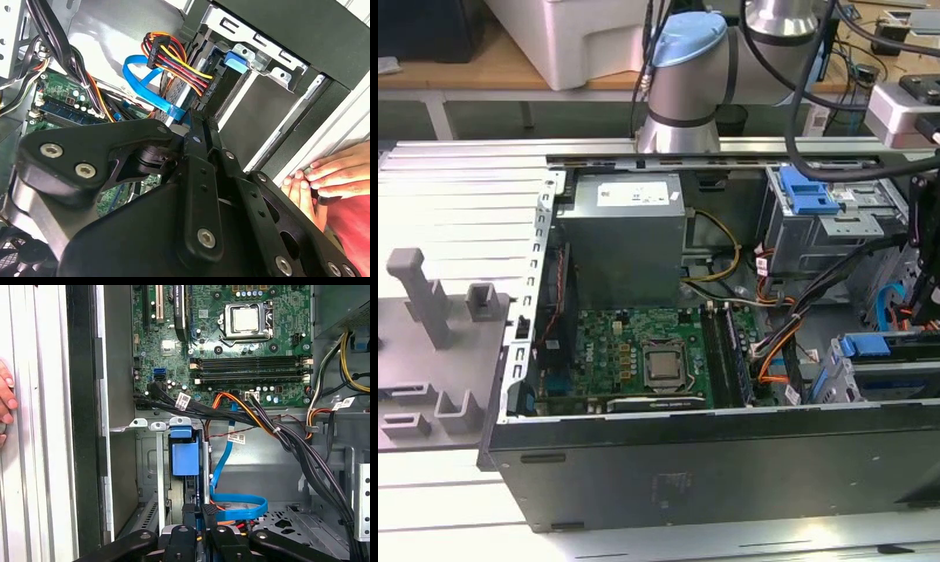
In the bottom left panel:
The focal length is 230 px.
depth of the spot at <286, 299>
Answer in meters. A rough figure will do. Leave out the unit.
0.31
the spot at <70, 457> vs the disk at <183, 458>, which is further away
spot at <70, 457>
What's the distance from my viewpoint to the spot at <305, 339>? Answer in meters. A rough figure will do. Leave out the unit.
0.31
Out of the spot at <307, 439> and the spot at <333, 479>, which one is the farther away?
spot at <307, 439>
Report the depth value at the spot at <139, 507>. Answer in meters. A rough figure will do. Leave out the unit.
0.33
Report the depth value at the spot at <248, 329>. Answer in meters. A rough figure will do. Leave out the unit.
0.31
